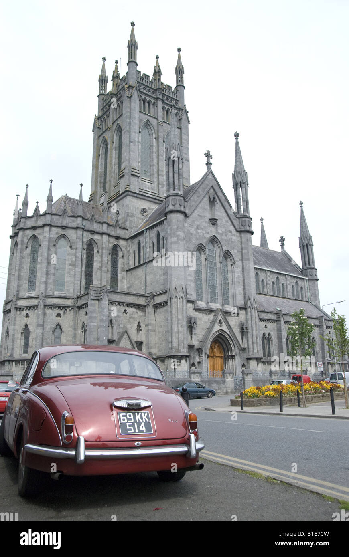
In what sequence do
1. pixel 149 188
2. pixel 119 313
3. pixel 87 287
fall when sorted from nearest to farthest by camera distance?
pixel 119 313 < pixel 87 287 < pixel 149 188

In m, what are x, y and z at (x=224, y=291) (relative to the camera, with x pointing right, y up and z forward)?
(4.30, -1.09, 35.06)

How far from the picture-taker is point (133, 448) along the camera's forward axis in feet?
13.0

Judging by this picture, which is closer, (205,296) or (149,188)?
(205,296)

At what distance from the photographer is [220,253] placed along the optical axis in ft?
116

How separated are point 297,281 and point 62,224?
30.0 metres

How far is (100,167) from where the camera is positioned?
49406 mm

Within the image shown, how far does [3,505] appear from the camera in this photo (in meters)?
4.00

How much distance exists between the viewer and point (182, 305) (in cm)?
3020

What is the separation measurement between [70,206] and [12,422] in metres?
36.6

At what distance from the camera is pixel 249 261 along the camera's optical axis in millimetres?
36688

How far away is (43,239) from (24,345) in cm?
942

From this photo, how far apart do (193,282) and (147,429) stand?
2809cm

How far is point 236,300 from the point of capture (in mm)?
35250

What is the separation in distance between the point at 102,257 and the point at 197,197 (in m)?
10.5

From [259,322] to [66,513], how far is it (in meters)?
35.7

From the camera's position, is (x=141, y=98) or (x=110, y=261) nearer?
(x=110, y=261)

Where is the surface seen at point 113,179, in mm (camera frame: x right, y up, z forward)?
(-6913, 11294, 46375)

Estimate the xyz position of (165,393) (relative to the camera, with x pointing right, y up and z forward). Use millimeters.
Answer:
(-111, -1356, 4793)

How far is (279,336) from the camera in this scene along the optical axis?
129 feet

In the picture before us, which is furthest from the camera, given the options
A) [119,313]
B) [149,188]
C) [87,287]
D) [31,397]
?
[149,188]

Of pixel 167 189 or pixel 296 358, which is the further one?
pixel 296 358

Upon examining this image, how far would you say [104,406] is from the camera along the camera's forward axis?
13.7ft
